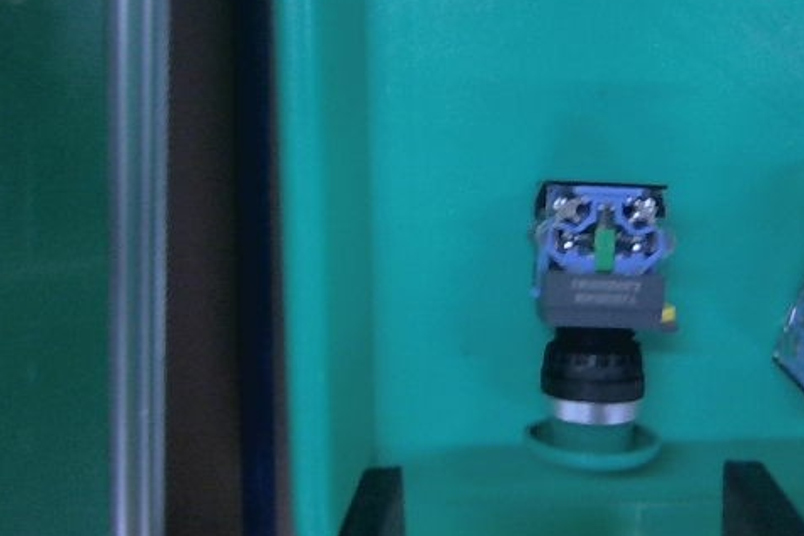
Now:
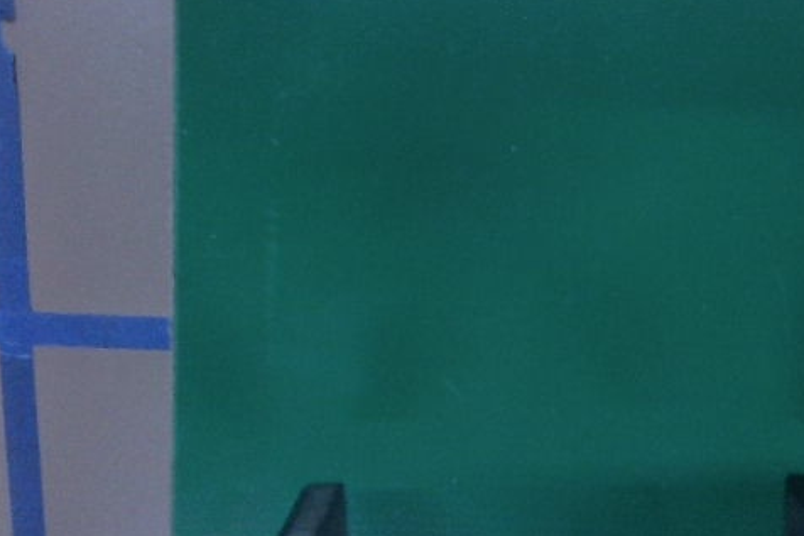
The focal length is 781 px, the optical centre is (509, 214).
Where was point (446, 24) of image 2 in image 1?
out of view
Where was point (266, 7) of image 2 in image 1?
out of view
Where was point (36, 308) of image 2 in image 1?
out of view
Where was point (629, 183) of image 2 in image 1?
out of view
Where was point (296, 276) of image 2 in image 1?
out of view
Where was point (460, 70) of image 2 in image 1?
out of view
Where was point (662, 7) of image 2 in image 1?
out of view
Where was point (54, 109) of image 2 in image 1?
out of view
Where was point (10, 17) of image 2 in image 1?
out of view
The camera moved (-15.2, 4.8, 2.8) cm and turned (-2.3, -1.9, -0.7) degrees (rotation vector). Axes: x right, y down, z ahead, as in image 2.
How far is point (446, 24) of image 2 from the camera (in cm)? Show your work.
Same point in image 1: out of view, so can't triangulate
Depth by eye ≈ 14.8 cm
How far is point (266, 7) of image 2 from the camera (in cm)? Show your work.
Same point in image 1: out of view, so can't triangulate
Depth by eye ≈ 14.7 cm
